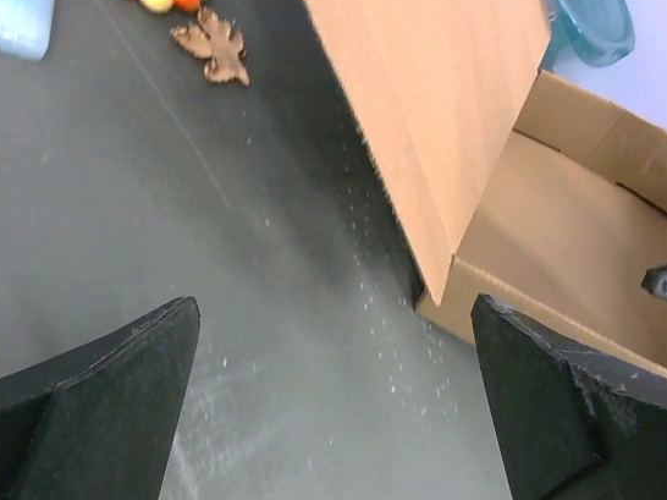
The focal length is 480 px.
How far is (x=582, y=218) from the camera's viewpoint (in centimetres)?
41.7

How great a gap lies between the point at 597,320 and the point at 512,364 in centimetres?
28.7

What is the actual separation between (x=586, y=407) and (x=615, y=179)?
0.439 m

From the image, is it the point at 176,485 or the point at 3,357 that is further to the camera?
the point at 176,485

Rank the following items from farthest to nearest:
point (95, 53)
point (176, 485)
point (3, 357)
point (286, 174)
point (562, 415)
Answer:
point (286, 174) > point (95, 53) > point (176, 485) > point (3, 357) > point (562, 415)

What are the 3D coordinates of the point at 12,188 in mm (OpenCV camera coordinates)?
(-127, -24, 185)

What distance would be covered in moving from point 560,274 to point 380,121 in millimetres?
251

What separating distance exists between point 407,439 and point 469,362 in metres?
0.083

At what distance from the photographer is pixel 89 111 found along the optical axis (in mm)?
213

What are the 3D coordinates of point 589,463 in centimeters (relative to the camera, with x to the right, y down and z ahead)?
(4.3, 3.6, 8.1)

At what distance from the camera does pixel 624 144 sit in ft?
1.384

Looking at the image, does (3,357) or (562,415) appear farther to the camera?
(3,357)

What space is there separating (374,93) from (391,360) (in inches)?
6.47

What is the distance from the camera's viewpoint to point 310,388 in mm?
249

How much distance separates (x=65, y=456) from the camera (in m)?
0.078

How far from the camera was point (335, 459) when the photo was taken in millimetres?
248

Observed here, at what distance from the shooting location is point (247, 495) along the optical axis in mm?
213

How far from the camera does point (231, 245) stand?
0.242m

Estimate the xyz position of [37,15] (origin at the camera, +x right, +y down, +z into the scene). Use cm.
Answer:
(-12.4, -9.8, 19.6)

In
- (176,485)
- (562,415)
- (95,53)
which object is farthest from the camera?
(95,53)

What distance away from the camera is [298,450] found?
0.236m

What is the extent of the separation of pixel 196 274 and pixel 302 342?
0.067 meters

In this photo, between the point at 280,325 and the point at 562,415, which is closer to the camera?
the point at 562,415
